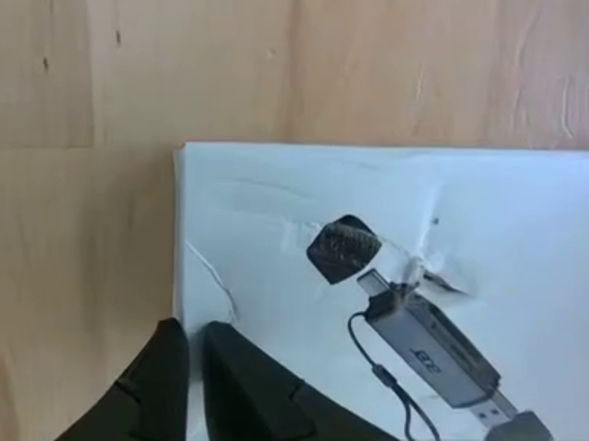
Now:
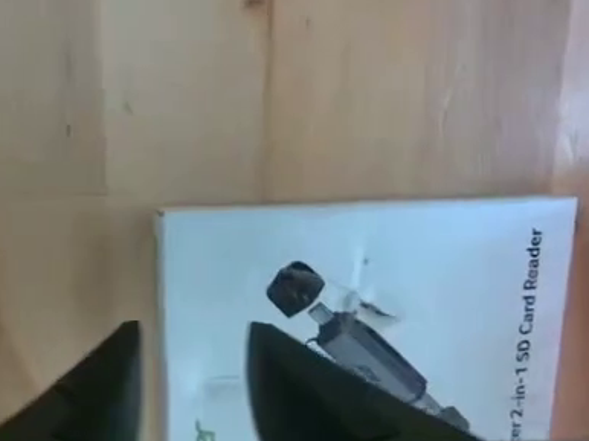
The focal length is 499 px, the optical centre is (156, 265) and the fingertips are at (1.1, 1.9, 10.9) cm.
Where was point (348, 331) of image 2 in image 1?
[405, 308]
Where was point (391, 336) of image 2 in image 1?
[459, 317]
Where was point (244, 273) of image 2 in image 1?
[280, 226]
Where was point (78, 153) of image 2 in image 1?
[58, 93]
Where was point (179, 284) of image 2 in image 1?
[199, 235]
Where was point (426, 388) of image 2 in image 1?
[499, 385]
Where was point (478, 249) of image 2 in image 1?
[581, 214]
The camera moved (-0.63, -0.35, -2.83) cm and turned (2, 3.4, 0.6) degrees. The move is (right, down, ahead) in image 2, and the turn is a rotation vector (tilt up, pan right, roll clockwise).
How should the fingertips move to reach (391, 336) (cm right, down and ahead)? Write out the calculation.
In image 1: (459, 317)
Lens distortion: small
Without the rotation = (459, 317) rotated by (-2, -3.4, -0.6) degrees = (422, 330)
Disparity in x = 422 - 391 = 31 px
Pixels from centre = 422 - 156 = 266 px
Depth = (focal length * move right - pixels from centre * move ahead) / disparity = (499 * (-0.63) - 266 * (-2.83)) / 31 = (-314.37 - (-752.78)) / 31 = 438.41 / 31 = 14.1 cm
Right of the camera = (x - centre x) * depth / focal length = (391 - 156) * 14.1 / 499 = 6.6 cm
Down from the camera = (y - centre y) * depth / focal length = (336 - 265) * 14.1 / 499 = 2.0 cm
Offset = (right, down, depth) - fingertips = (6.6, 2.0, 14.1) - (1.1, 1.9, 10.9) = (5.5, 0.1, 3.2) cm
If I closed now, would that point be between the fingertips? no
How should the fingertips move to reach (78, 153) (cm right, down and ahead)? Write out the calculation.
In image 1: (58, 93)
Lens distortion: small
Without the rotation = (58, 93) rotated by (-2, -3.4, -0.6) degrees = (26, 111)
Disparity in x = 26 - 78 = -52 px
Pixels from centre = 26 - 156 = -130 px
Depth = (focal length * move right - pixels from centre * move ahead) / disparity = (499 * (-0.63) - (-130) * (-2.83)) / (-52) = (-314.37 - 367.9) / (-52) = -682.27 / (-52) = 13.1 cm
Right of the camera = (x - centre x) * depth / focal length = (78 - 156) * 13.1 / 499 = -2.0 cm
Down from the camera = (y - centre y) * depth / focal length = (153 - 265) * 13.1 / 499 = -2.9 cm
Offset = (right, down, depth) - fingertips = (-2.0, -2.9, 13.1) - (1.1, 1.9, 10.9) = (-3.1, -4.8, 2.2) cm
If I closed now, would that point be between the fingertips? no
